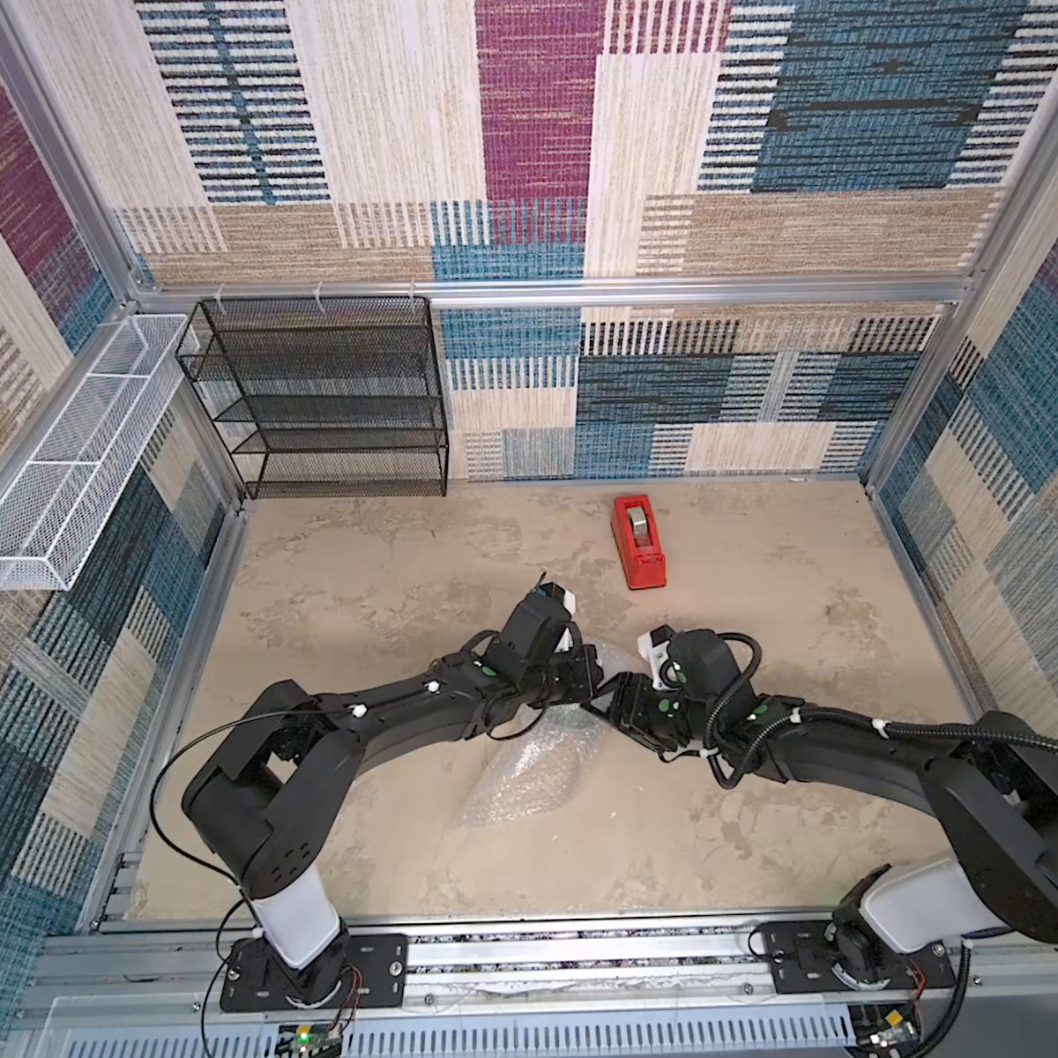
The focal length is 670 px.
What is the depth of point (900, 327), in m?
1.036
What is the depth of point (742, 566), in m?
1.110
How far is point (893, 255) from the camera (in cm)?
94.0
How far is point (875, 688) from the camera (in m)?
0.973
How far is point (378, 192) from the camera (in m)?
0.856
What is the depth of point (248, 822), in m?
0.465
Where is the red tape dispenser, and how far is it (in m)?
(632, 519), 1.080 m
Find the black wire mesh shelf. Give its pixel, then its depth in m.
(318, 398), 1.121 m
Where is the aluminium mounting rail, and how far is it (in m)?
(703, 973), 0.751 m
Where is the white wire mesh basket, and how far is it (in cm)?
(45, 525), 72.2 cm
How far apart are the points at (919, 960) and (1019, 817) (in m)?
0.419
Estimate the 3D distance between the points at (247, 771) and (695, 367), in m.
0.892
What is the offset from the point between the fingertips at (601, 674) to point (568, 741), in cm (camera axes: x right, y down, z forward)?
-4.7, 7.6, -4.3
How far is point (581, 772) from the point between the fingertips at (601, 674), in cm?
12.8
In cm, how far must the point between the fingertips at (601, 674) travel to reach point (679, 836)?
22.1
